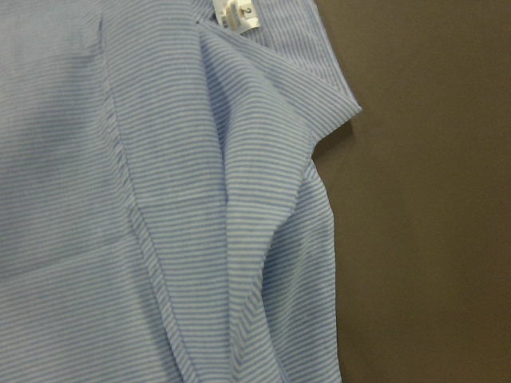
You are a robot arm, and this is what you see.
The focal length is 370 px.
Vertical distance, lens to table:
20.2 cm
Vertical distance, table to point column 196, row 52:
3.4 cm
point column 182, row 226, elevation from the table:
2.2 cm
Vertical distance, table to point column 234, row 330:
3.6 cm
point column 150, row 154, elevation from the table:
2.2 cm
